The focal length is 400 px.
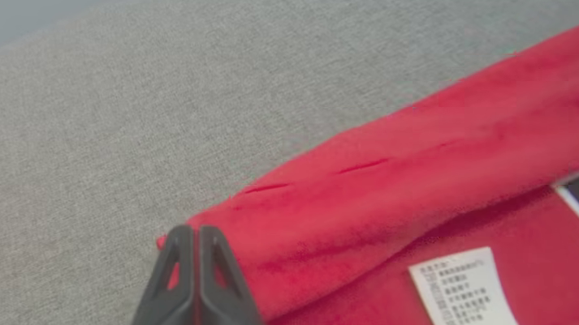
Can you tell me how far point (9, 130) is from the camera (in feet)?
0.630

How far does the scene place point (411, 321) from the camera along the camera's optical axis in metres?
0.129

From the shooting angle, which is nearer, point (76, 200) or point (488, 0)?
point (76, 200)

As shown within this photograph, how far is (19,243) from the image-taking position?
0.146 metres

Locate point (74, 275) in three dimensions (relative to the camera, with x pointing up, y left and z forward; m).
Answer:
(-0.043, 0.081, 0.137)

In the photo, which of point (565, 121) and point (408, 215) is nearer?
point (408, 215)

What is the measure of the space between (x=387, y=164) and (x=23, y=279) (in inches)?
5.63

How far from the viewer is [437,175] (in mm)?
146

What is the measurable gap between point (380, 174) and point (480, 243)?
0.040m

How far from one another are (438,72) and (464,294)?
10.4cm

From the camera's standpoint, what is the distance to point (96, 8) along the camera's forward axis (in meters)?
0.279

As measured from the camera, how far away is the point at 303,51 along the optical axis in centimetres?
21.3

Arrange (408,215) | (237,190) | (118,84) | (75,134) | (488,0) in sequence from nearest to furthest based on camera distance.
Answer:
(408,215) → (237,190) → (75,134) → (118,84) → (488,0)

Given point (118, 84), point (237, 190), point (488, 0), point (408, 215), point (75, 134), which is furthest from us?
point (488, 0)

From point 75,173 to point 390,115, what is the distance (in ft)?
0.452

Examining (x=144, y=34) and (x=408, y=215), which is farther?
(x=144, y=34)

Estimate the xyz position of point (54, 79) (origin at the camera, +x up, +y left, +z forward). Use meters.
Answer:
(0.051, 0.137, 0.220)

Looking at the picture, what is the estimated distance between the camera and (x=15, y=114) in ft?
0.659

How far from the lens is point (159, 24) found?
246 millimetres

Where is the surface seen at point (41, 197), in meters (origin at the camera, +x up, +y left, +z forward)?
(-0.015, 0.109, 0.160)

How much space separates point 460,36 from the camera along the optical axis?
214 mm

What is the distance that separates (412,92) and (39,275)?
17.4 centimetres

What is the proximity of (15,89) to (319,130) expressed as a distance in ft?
0.597
